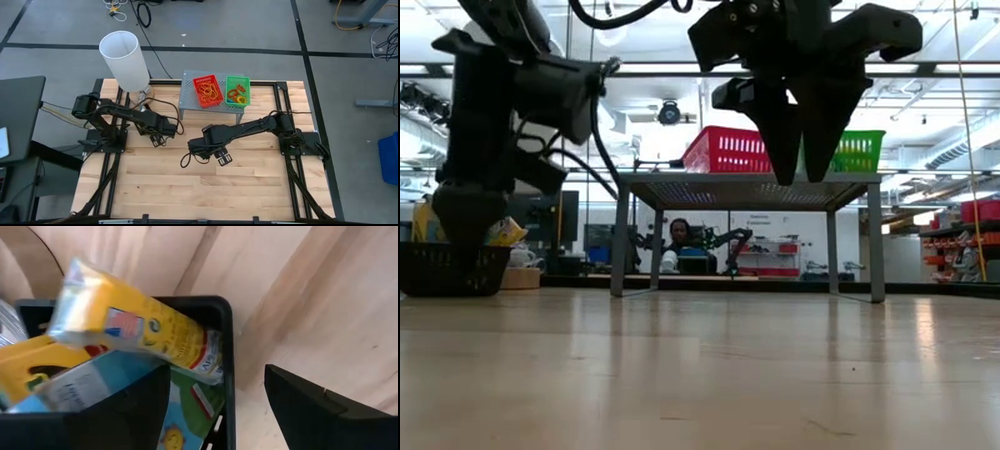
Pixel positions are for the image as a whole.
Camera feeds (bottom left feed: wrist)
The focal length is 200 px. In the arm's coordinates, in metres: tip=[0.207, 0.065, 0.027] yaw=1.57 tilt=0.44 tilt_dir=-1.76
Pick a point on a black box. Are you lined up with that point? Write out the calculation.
Black box: pixel (227, 344)
Where the gripper would land: (221, 372)
Offset right in the image ≈ 0.008 m
Offset up in the image ≈ 0.022 m
Image right, in the arm's axes = (cos(yaw), sin(yaw)) = (cos(1.57), sin(1.57)) = (0.001, 1.000)
Image up, in the arm's axes = (-sin(yaw), cos(yaw)) = (-1.000, 0.001)
Move = offset right × image right + offset up × image up = 0.008 × (0.001, 1.000) + 0.022 × (-1.000, 0.001) = (-0.022, 0.008) m
Target = tip + move = (0.207, 0.065) + (-0.022, 0.008) = (0.185, 0.073) m
Distance to move = √((-0.022)² + 0.008²) = 0.023 m
Lined up (within 0.02 m)? 0.023 ≥ 0.02, so no
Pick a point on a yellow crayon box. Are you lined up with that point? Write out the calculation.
Yellow crayon box: pixel (137, 325)
Where the gripper would land: (221, 372)
Offset right in the image ≈ -0.017 m
Offset up in the image ≈ 0.033 m
Image right, in the arm's axes = (cos(yaw), sin(yaw)) = (cos(1.57), sin(1.57)) = (0.001, 1.000)
Image up, in the arm's axes = (-sin(yaw), cos(yaw)) = (-1.000, 0.001)
Move = offset right × image right + offset up × image up = -0.017 × (0.001, 1.000) + 0.033 × (-1.000, 0.001) = (-0.033, -0.017) m
Target = tip + move = (0.207, 0.065) + (-0.033, -0.017) = (0.174, 0.048) m
Distance to move = √((-0.033)² + (-0.017)²) = 0.037 m
Lined up (within 0.02 m)? 0.037 ≥ 0.02, so no
